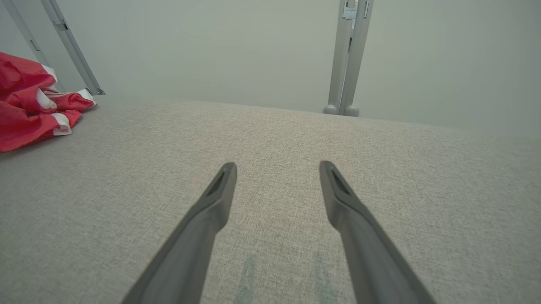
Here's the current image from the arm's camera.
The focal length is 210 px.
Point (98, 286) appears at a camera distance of 13.7 cm.
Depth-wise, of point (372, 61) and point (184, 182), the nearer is point (184, 182).
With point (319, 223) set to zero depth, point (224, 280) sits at -3.0 cm.
